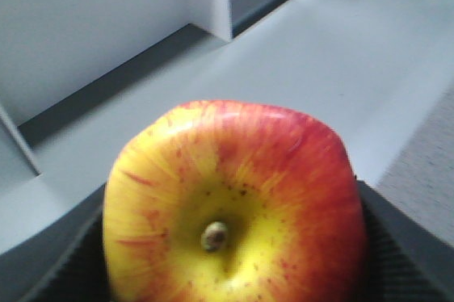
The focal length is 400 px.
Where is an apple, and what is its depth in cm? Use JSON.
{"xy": [234, 216], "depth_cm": 9.1}
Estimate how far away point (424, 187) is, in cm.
54.1
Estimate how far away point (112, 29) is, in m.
1.912
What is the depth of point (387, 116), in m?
1.740
